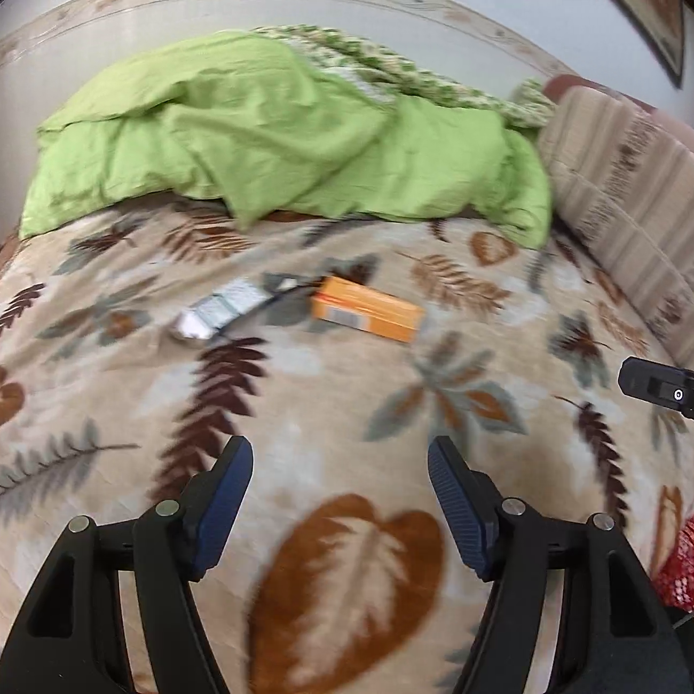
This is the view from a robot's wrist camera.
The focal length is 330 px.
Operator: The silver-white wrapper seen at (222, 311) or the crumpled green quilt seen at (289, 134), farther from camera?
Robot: the crumpled green quilt
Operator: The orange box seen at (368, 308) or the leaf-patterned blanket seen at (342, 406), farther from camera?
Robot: the orange box
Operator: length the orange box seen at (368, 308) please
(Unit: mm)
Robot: about 108 mm
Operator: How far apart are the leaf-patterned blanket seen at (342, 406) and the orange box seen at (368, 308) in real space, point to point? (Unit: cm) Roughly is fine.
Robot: about 10 cm
